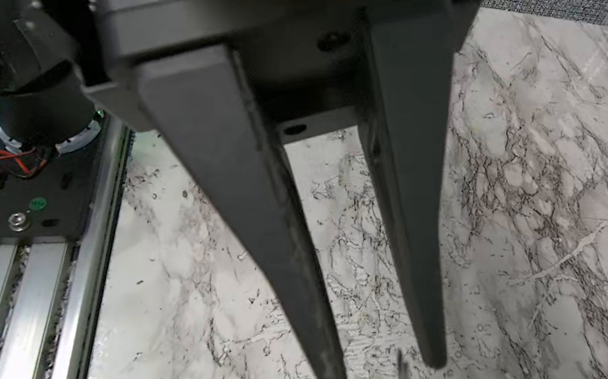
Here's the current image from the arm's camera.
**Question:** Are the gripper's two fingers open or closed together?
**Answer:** They are open, with a gap between them.

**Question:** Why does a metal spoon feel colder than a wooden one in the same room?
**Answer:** Metal conducts heat away from your hand faster than wood does, so it feels colder.

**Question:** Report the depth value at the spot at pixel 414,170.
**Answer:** 3.8 inches

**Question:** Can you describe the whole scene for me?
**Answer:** Two long, dark grey fingers reach down from the top of the view over a pale surface with marble-like veining. On the left are silver metal rails, a black plate with a bolt and a small green sticker, and a few red wires. A strip of grey textured material shows at the top right corner.

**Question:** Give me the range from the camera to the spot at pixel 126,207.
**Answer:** 15.5 inches

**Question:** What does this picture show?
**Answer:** A dark two-fingered gripper hangs over a white and grey marble-patterned surface, with a metal rail and some hardware off to the left.

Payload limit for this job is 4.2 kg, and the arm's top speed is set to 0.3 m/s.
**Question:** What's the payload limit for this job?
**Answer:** 4.2 kg

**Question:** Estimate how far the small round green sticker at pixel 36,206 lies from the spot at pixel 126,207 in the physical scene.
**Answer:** 2.2 inches

